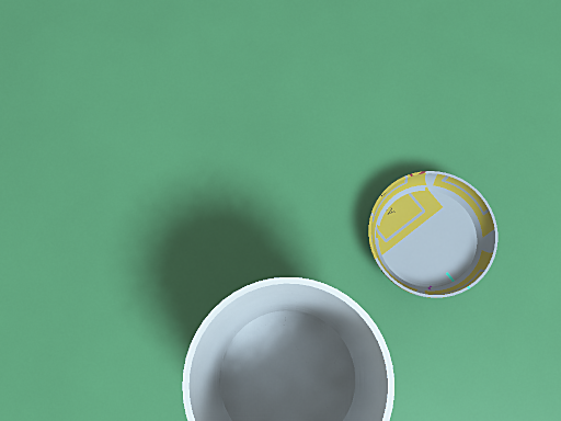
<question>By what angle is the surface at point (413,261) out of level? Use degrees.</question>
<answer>0°.</answer>
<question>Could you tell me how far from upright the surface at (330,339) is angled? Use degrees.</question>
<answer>90°.</answer>
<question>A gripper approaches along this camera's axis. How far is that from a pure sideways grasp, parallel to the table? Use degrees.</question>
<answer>77°.</answer>
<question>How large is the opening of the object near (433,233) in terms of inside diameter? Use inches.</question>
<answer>2 in.</answer>
